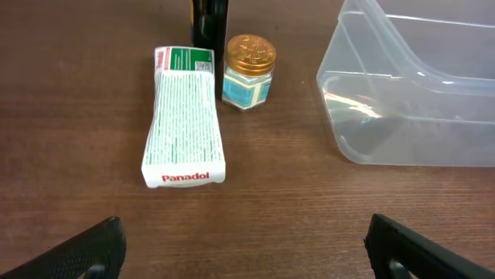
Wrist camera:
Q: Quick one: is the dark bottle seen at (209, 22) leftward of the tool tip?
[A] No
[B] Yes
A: [B]
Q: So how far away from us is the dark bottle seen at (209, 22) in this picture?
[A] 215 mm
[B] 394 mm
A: [A]
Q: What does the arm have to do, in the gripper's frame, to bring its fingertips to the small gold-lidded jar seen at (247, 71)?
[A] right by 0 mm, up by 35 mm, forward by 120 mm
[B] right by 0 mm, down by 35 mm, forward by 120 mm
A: [A]
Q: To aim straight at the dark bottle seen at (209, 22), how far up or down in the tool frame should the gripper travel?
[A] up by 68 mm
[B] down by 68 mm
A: [A]
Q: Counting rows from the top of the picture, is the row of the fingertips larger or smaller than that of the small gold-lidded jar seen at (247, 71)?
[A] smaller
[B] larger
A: [B]
